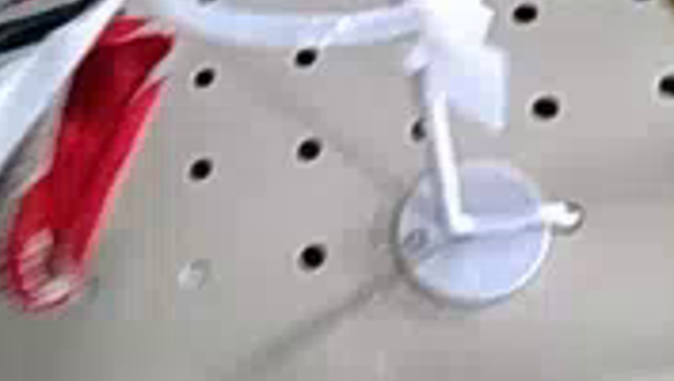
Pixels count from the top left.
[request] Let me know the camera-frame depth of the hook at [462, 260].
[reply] 17.9 cm
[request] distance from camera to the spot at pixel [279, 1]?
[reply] 23.2 cm
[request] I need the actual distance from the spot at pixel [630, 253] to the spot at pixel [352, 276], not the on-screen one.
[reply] 6.0 cm
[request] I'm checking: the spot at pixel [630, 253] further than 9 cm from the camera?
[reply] yes
